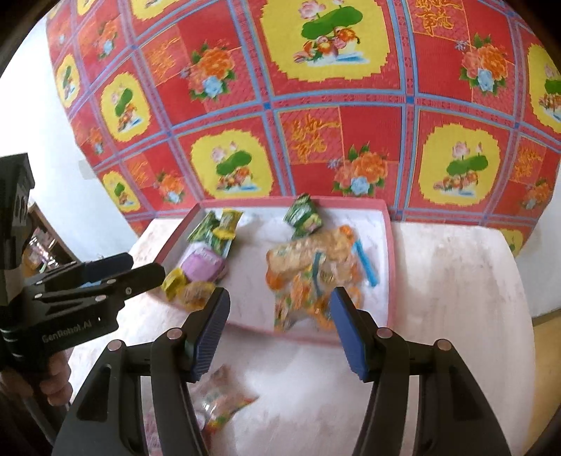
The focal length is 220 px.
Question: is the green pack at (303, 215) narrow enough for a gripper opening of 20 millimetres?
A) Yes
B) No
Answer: B)

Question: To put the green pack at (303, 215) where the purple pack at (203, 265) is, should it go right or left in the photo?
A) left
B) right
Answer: A)

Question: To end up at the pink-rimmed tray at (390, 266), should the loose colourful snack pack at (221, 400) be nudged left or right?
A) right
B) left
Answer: A)

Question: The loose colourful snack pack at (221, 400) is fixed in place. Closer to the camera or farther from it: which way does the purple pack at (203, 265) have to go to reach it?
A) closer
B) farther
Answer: A)

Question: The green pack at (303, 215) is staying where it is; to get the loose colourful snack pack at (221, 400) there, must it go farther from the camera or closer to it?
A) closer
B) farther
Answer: B)

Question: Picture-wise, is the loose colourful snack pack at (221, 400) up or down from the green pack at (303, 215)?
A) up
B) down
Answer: B)

